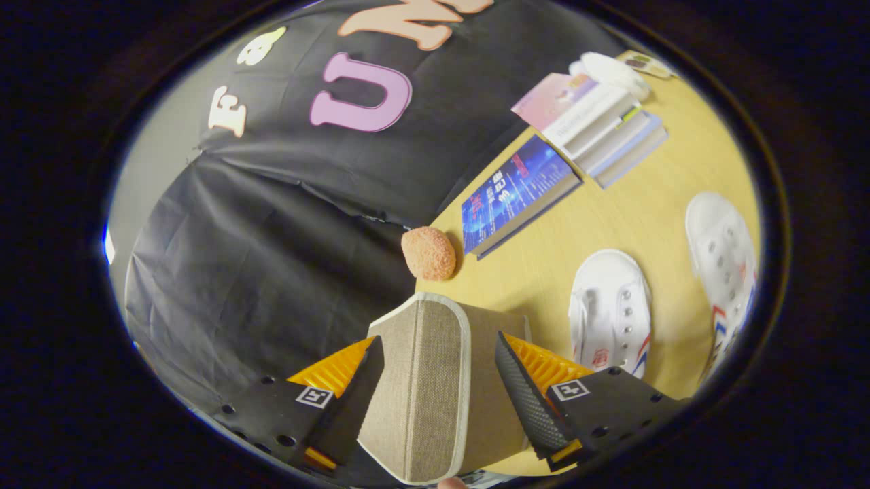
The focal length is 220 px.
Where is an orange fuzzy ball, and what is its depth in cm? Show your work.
Location: (427, 253)
Edges: (406, 262), (453, 246)
Size in pixels = √((453 − 406)² + (262 − 246)²) = 50 px
Physical size ≈ 11.7 cm
Depth = focal length × physical size ÷ size in pixels = 220 × 11.7 ÷ 50 = 51.5 cm
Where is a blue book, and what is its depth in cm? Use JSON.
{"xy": [520, 193], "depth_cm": 34.7}
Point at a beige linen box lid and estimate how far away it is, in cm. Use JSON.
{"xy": [421, 366], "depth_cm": 16.3}
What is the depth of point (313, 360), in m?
0.543
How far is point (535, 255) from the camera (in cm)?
31.6
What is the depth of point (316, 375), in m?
0.080
